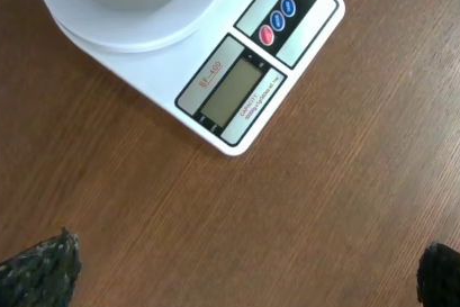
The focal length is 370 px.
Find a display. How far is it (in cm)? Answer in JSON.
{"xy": [223, 104], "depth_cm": 26.9}
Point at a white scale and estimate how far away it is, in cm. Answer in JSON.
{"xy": [213, 53], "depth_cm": 27.3}
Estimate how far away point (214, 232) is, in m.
0.270
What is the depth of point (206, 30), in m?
0.274
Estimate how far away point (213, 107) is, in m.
0.268
